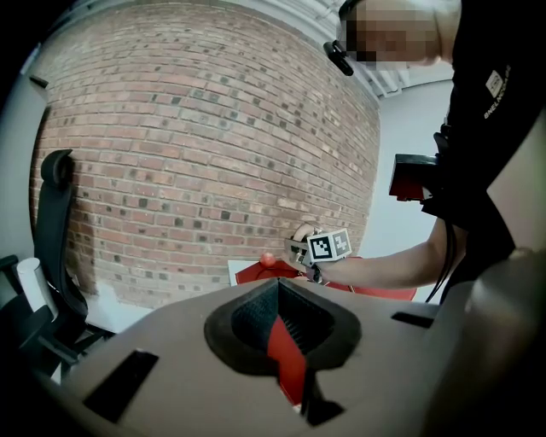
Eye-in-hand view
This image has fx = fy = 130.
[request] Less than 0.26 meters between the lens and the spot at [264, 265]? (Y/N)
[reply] N
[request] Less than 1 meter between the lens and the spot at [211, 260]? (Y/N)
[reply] Y
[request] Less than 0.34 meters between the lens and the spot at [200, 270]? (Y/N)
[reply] N
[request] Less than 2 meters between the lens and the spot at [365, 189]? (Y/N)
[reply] Y
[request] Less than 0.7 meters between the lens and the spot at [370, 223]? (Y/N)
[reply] N
